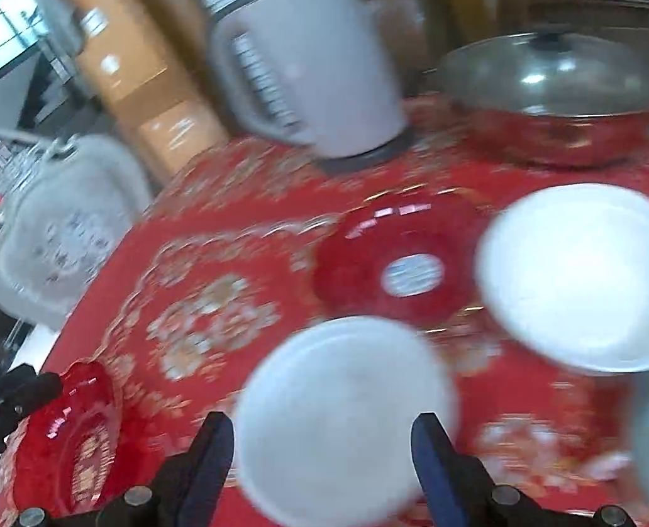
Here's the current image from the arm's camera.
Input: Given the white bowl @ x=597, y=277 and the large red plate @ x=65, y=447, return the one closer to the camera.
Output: That's the white bowl.
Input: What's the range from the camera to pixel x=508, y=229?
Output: About 23.5 centimetres from the camera.
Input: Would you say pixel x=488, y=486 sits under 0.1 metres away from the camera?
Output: Yes.
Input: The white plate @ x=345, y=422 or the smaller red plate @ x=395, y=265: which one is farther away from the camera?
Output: The smaller red plate, it's more distant.
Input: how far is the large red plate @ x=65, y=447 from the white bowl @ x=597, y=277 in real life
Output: About 52.9 centimetres.
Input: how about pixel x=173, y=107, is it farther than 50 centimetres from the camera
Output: Yes.
